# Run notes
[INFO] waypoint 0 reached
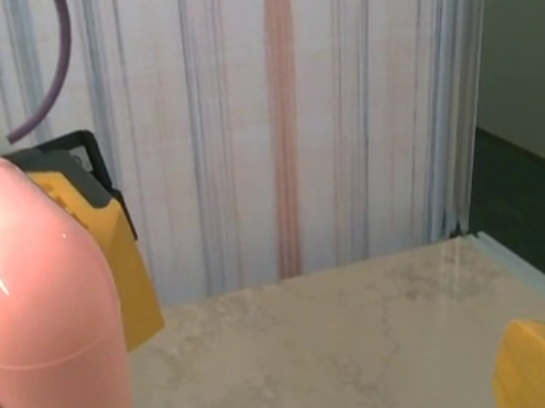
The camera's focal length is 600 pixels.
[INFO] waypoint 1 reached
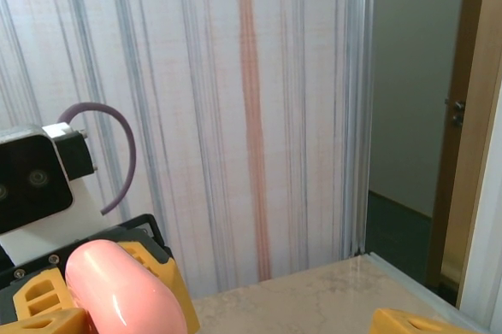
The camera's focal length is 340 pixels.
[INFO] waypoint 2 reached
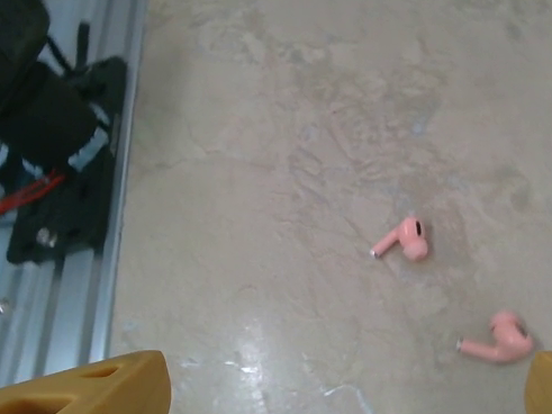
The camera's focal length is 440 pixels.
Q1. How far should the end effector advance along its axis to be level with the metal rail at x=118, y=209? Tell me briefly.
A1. 0.211 metres ahead.

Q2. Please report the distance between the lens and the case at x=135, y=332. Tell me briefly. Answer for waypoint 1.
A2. Looks like 0.081 metres.

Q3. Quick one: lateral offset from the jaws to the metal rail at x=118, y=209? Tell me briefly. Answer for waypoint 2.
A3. About 0.164 metres left, I think.

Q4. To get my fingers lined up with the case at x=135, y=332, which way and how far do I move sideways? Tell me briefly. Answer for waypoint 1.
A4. For the case at x=135, y=332: 0.023 metres left.

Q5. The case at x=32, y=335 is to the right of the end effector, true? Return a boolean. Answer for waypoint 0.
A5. false

